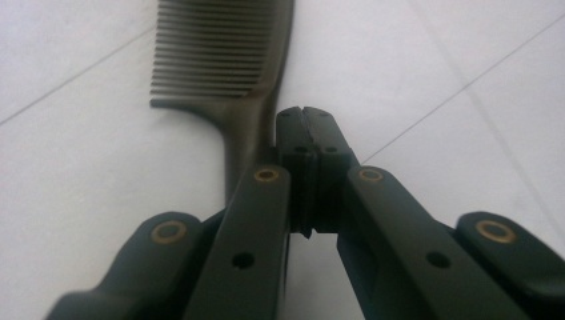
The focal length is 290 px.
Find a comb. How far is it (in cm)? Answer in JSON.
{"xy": [223, 36], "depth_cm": 11.4}
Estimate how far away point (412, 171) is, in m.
0.125
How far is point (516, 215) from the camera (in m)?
0.130
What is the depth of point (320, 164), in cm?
8.6
